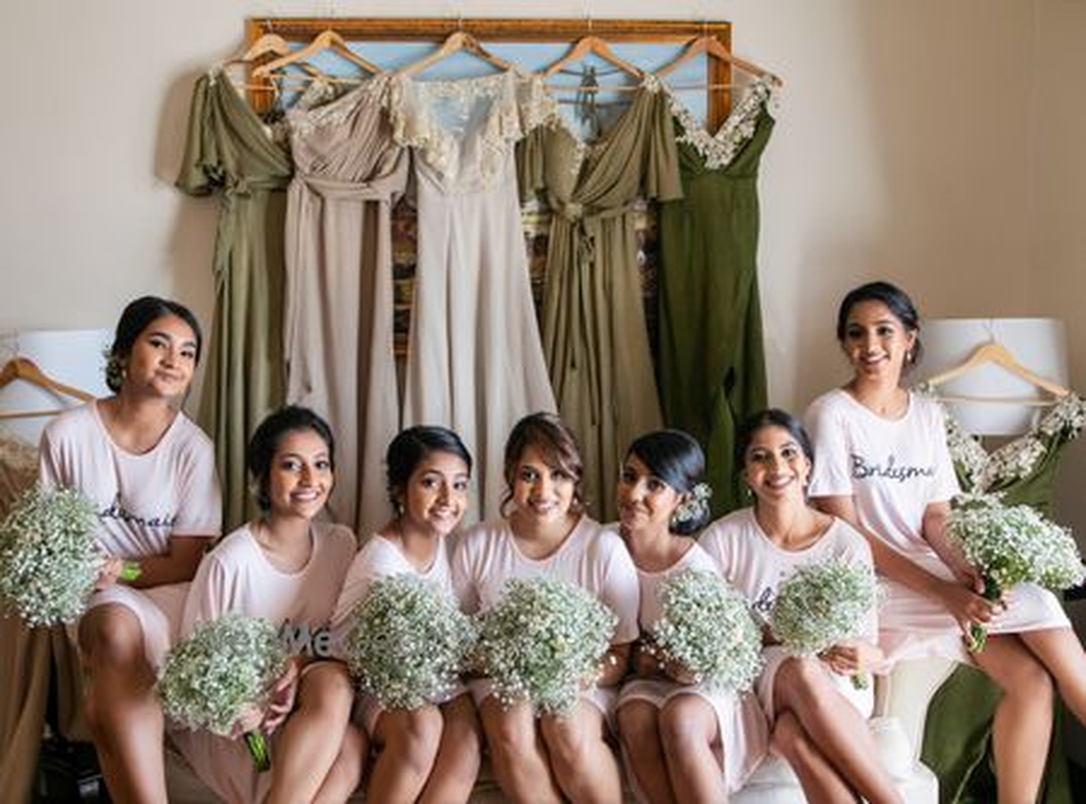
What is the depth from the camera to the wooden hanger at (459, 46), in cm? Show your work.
Opposite edges: (397, 70), (510, 65)
Physical size across the line of sight ≈ 35.7 cm
Size in the image = √((510 - 397)² + (70 - 65)²) = 113 px
Focal length ≈ 960 px
Depth = focal length · physical size / size in the image = 960 · 35.7 / 113 = 303.3 cm
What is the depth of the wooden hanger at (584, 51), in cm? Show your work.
Opposite edges: (542, 70), (644, 73)
Physical size across the line of sight ≈ 32.7 cm
Size in the image = √((644 - 542)² + (73 - 70)²) = 102 px
Depth = focal length · physical size / size in the image = 960 · 32.7 / 102 = 307.8 cm
